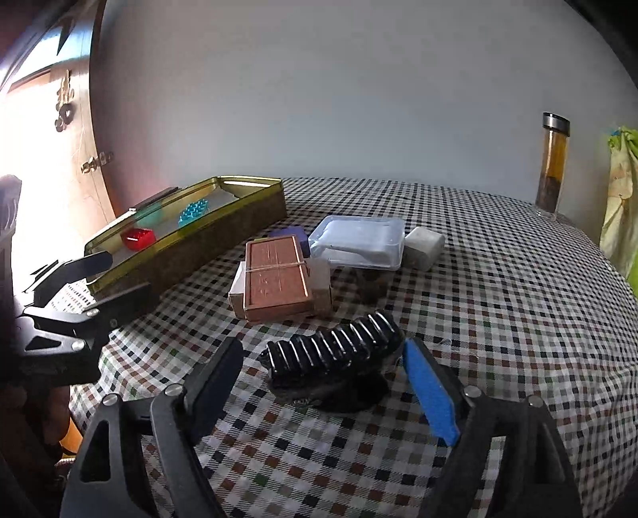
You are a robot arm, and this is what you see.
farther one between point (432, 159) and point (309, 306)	point (432, 159)
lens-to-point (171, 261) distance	0.219 m
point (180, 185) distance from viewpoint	0.702 m
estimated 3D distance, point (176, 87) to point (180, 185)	0.345 m
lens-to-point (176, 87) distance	0.490 m
